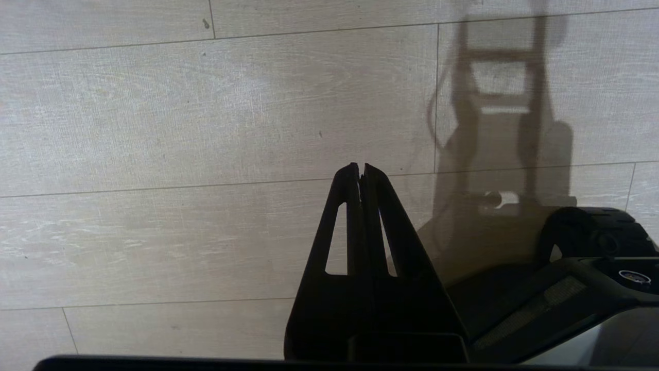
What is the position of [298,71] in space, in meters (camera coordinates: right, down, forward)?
(-0.043, -0.154, 0.441)

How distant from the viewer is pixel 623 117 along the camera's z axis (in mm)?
452

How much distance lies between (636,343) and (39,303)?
794 mm

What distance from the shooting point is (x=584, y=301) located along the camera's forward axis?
11.02 inches

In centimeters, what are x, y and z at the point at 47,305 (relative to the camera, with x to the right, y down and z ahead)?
(-48.0, 19.8, 55.7)

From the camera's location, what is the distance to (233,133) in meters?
0.47

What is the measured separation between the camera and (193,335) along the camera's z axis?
1.870 ft

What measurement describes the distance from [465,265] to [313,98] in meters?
0.34

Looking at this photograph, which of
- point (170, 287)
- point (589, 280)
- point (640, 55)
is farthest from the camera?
point (170, 287)

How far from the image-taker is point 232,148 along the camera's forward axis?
1.548 feet

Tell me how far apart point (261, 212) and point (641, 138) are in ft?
1.78

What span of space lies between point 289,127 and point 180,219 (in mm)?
219

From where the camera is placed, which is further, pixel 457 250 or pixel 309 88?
pixel 457 250

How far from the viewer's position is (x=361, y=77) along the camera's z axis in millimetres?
442

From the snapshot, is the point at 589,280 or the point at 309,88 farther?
the point at 309,88

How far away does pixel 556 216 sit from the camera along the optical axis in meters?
0.48

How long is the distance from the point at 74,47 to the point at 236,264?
369 mm

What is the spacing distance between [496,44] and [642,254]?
0.29 m

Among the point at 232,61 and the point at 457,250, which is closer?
the point at 232,61

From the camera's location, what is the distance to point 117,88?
450mm

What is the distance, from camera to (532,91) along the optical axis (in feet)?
1.46

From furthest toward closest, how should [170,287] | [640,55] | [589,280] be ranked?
[170,287]
[640,55]
[589,280]

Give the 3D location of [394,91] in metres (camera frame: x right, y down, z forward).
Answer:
(0.084, -0.130, 0.447)
